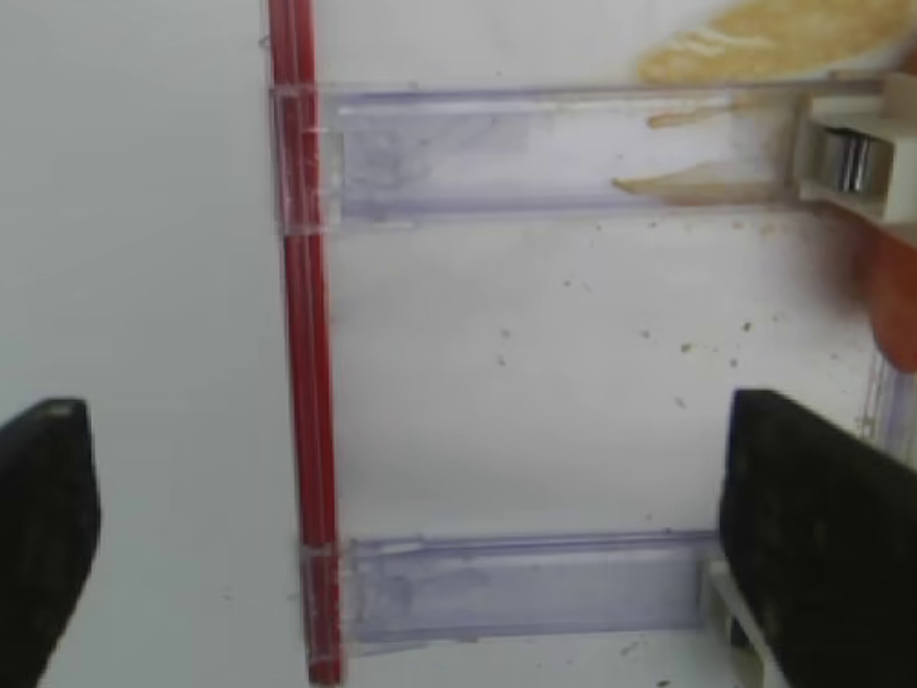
Operator: In this wrist-cam shot, should you move up or down to point straight at the red strip @ (316, 575)?
(1) up
(2) down
Robot: (2)
Operator: How far in front of the end effector tip, along its axis, is the red strip @ (316, 575)?
(1) 58 millimeters
(2) 117 millimeters
(3) 473 millimeters
(4) 236 millimeters
Robot: (2)
Operator: How far left/right must the TCP travel to sit in line with the red strip @ (316, 575)?
(1) right: 27 millimeters
(2) left: 27 millimeters
Robot: (2)
